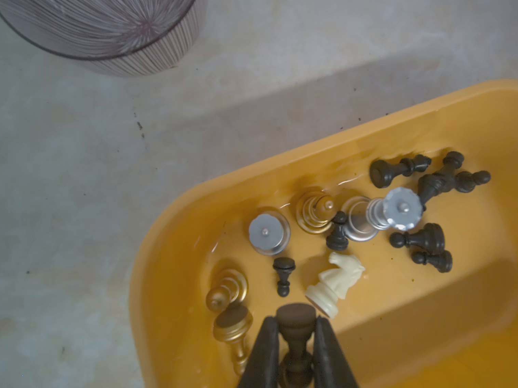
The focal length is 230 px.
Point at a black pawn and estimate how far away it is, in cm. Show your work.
Pixel: (285, 264)
Opposite edges: (282, 257), (288, 293)
Size in pixels = sqrt((288 - 282)**2 + (293 - 257)**2) = 36 px
Actual size ~ 2.4 cm
Depth = focal length * actual size / size in pixels = 230 * 2.4 / 36 = 15.3 cm
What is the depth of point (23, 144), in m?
0.164
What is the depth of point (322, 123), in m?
0.178
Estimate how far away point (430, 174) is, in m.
0.164
